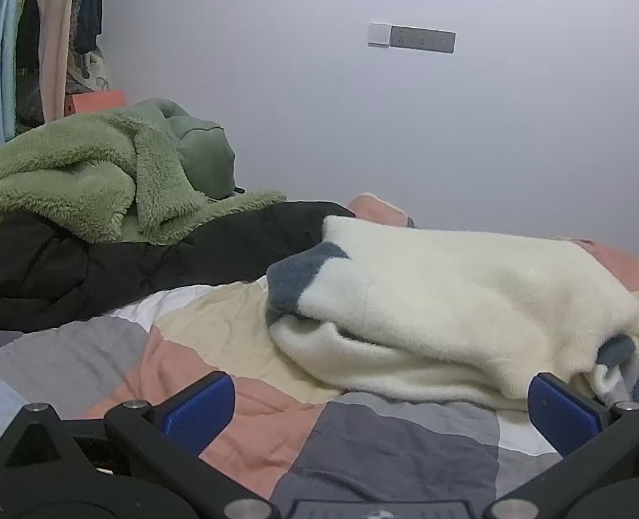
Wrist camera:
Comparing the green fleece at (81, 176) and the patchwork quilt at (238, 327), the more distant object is the green fleece.
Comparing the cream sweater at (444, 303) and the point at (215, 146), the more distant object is the point at (215, 146).
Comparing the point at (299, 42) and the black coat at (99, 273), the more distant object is the point at (299, 42).
